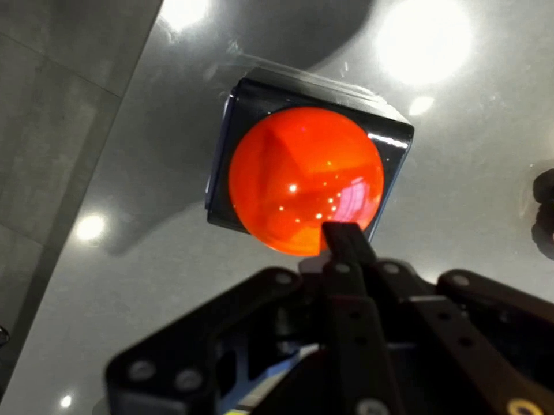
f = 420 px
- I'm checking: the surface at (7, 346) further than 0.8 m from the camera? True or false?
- True
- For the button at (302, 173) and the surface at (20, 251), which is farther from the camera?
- The surface at (20, 251)
